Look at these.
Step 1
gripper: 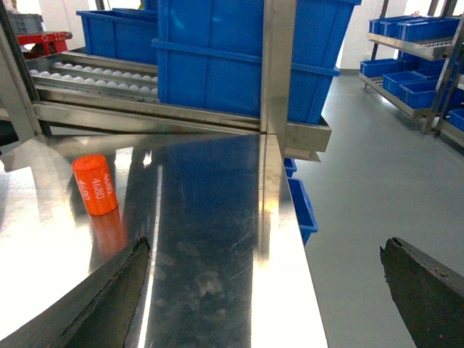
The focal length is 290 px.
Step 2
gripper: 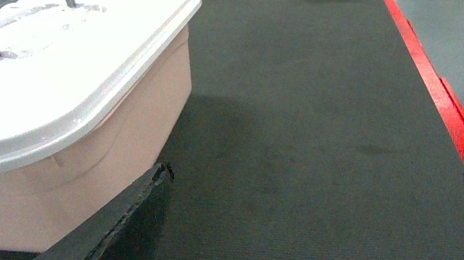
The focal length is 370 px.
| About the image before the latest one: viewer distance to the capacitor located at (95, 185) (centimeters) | 42.1 |
